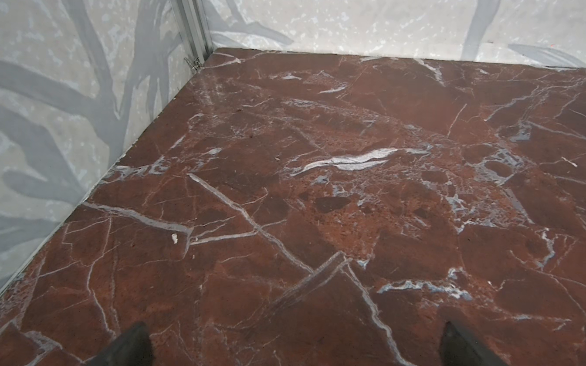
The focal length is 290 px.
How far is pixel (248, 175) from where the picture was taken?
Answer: about 26.0 centimetres
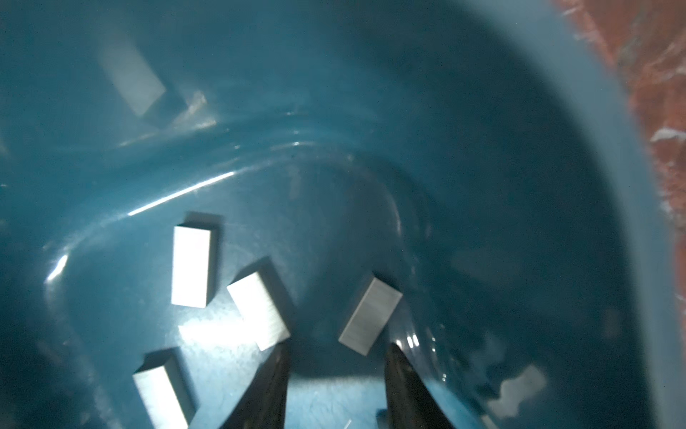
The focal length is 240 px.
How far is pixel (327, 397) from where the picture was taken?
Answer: about 9.9 centimetres
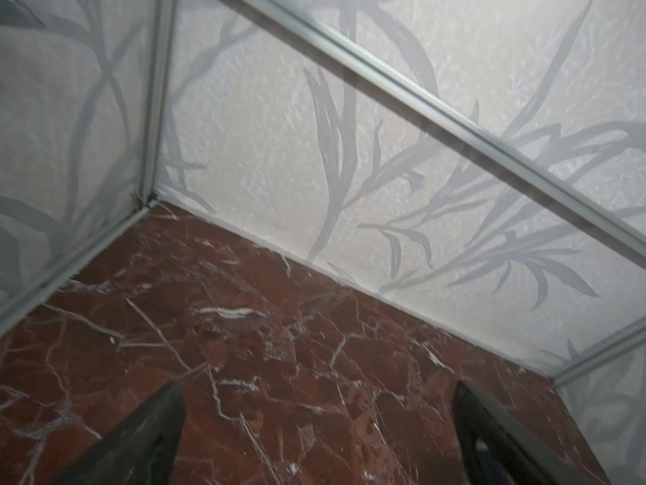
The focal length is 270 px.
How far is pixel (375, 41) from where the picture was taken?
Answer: about 43.6 centimetres
